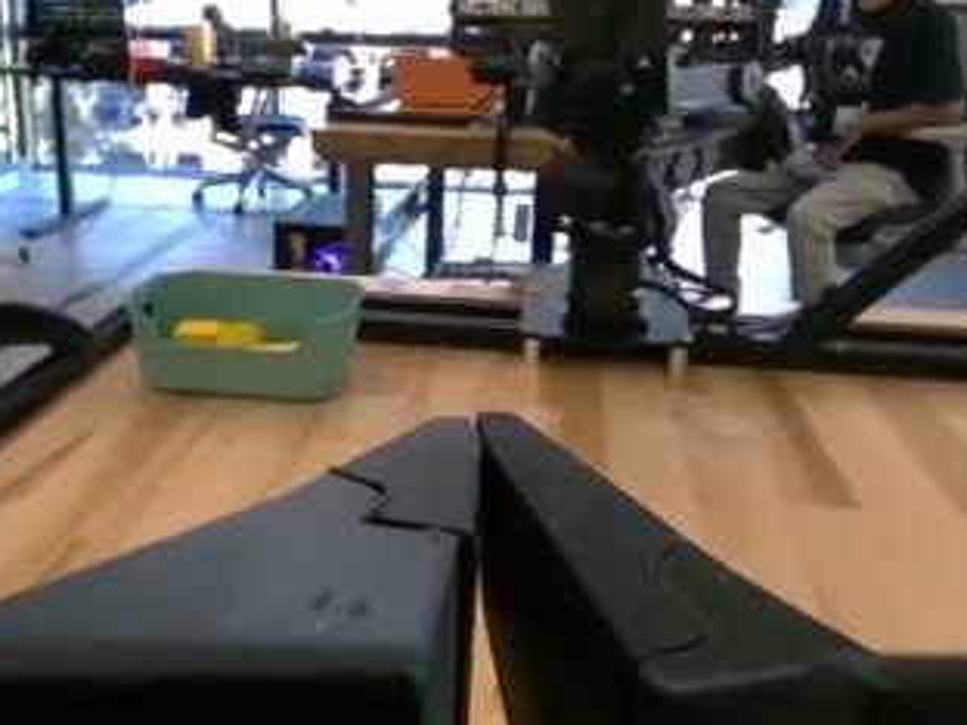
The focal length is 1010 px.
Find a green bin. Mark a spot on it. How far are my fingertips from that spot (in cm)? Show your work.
Where the fingertips would meet: at (468, 462), depth ≈ 11.0 cm
Green bin: at (184, 373), depth ≈ 67.4 cm
Forward = object depth - fingertip depth = 67.4 - 11.0 = 56.4 cm
Right of the fingertips ≈ -13.8 cm
Down from the fingertips ≈ 3.9 cm
Distance = √(forward² + right² + down²) = √(56.4² + (-13.8)² + 3.9²) = 58.2 cm
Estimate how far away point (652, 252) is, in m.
0.784
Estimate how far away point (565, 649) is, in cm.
7.1
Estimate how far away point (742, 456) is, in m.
0.595
